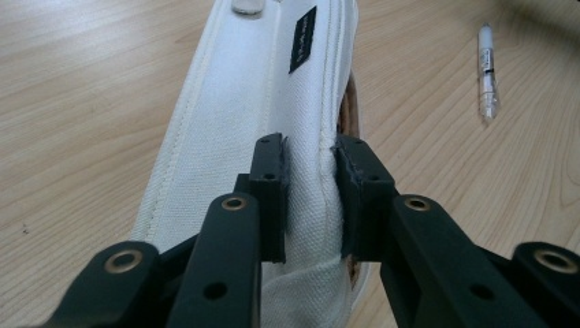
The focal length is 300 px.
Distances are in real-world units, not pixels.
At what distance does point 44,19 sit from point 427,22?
1.128ft

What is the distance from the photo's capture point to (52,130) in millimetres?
178

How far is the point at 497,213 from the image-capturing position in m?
0.197

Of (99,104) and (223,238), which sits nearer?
(223,238)

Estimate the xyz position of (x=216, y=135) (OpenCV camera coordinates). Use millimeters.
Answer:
(-45, -18, 184)

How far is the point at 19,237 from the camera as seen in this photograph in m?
0.146

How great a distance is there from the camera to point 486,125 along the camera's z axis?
241 millimetres

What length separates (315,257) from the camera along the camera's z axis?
91 mm

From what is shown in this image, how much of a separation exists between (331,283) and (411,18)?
309mm

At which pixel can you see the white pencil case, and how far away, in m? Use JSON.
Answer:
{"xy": [260, 103], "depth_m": 0.194}

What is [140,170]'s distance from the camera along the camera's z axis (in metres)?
0.174

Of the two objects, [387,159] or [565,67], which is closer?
[387,159]

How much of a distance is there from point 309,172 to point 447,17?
12.67 inches

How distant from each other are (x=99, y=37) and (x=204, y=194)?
16.0 centimetres

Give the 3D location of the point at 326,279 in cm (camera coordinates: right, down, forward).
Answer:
(1.1, 3.5, 9.1)

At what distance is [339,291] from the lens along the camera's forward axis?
0.312 ft

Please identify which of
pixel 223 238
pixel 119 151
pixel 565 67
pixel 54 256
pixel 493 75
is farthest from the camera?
pixel 565 67

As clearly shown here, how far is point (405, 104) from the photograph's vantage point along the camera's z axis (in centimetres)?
23.8
